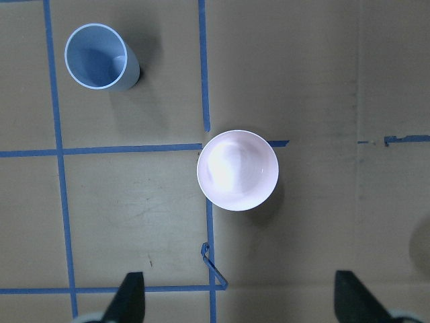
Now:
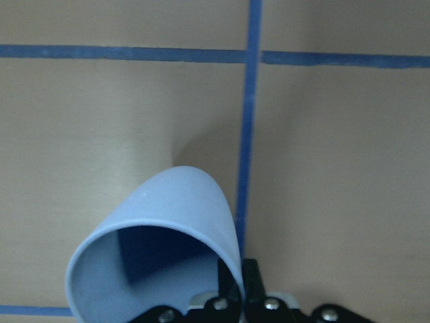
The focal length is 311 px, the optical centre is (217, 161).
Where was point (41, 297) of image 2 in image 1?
[90, 141]
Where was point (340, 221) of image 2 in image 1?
[260, 77]
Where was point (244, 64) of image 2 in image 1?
out of view
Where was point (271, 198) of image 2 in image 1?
[220, 67]
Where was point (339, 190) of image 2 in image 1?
[257, 58]
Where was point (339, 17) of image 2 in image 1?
out of view
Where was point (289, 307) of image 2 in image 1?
on the gripper
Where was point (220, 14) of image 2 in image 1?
out of view
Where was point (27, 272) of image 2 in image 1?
[82, 125]
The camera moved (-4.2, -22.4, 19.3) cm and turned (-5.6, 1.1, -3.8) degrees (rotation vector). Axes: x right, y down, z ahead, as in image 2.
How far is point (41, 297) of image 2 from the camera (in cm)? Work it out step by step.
Same point in image 1: (90, 141)
Lens distortion: small
Corrected for the turn = (90, 141) rotated by (5.6, -1.1, 3.8) degrees = (84, 101)
Disparity in y = 101 - 297 = -196 px
Pixels from centre = 101 - 161 = -60 px
Depth = (focal length * move down - pixels from centre * move ahead) / disparity = (311 * (-22.4) - (-60) * 19.3) / (-196) = (-6966.4 - (-1158)) / (-196) = -5808.4 / (-196) = 29.6 cm
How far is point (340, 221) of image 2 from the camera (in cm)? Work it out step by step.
Same point in image 1: (260, 77)
Lens distortion: small
Corrected for the turn = (260, 77) rotated by (5.6, -1.1, 3.8) degrees = (262, 47)
Disparity in y = 47 - 221 = -174 px
Pixels from centre = 47 - 161 = -114 px
Depth = (focal length * move down - pixels from centre * move ahead) / disparity = (311 * (-22.4) - (-114) * 19.3) / (-174) = (-6966.4 - (-2200.2)) / (-174) = -4766.2 / (-174) = 27.4 cm
